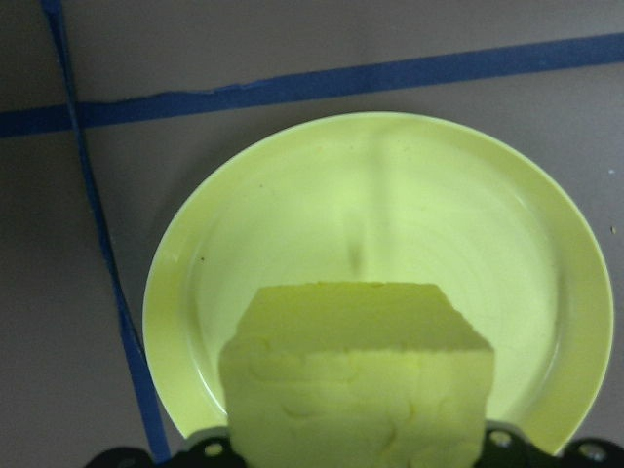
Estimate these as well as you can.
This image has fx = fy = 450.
Query: Under 300 millimeters from the camera, the point at (x=214, y=402)?
Result: yes
Query: distance from camera to the point at (x=385, y=37)?
Result: ~167 millimeters
Query: Give an estimate of the distance between the yellow block @ (x=356, y=374) and the point at (x=582, y=406).
Result: ~145 millimeters
Query: Give the depth of the plate @ (x=245, y=235) relative to the camera.
Result: ~190 millimeters
Query: camera to the yellow block @ (x=356, y=374) distance pls
Result: ~90 millimeters
